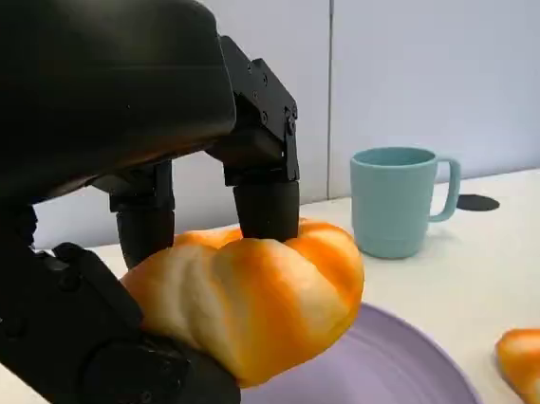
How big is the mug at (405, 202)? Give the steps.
Physical span ≈ 11.9 cm
Endpoints: (405, 147), (405, 256)
Span in the image = 256 − 147 = 109 px
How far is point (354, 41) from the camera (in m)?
0.460
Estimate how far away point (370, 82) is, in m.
0.490
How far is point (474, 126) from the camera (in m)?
0.551
